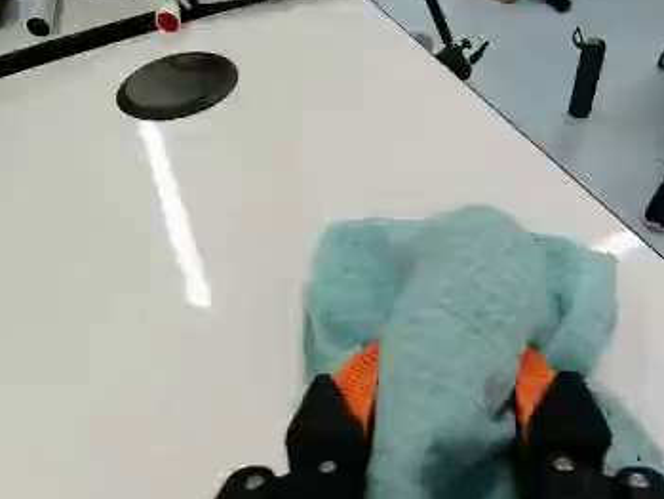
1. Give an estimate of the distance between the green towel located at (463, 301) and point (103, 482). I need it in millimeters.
It comes to 176 millimeters.
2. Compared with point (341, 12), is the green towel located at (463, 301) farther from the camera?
no
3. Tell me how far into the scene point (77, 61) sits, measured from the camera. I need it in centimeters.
44.8 centimeters, roughly.
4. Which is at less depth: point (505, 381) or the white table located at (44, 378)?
Point (505, 381) is closer.
